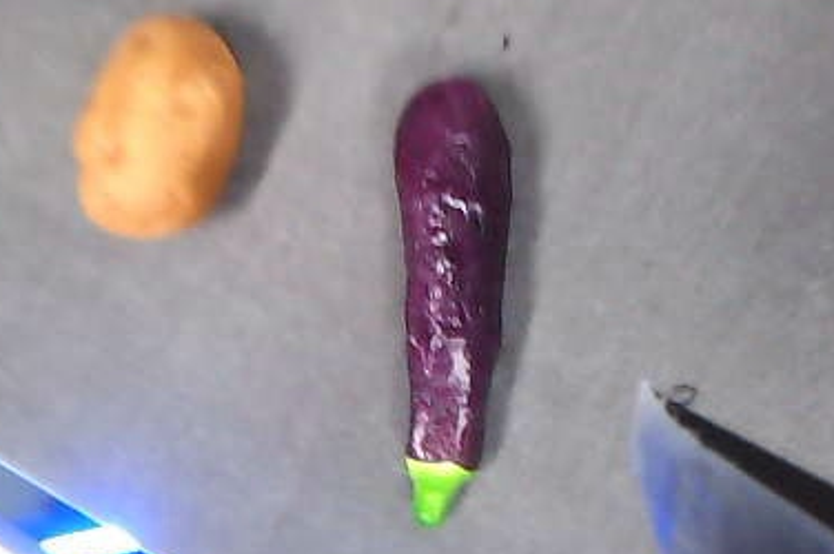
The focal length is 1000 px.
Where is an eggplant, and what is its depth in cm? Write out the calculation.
Pixel: (451, 140)
Endpoints: (450, 80), (465, 483)
Span in pixels = sqrt((465 - 450)^2 + (483 - 80)^2) = 403 px
Real span: about 15.0 cm
Depth = focal length * real span / span in pixels = 1000 * 15.0 / 403 = 37.2 cm
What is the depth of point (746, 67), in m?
0.374
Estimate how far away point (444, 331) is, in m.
0.365
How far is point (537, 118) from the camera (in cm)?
39.4
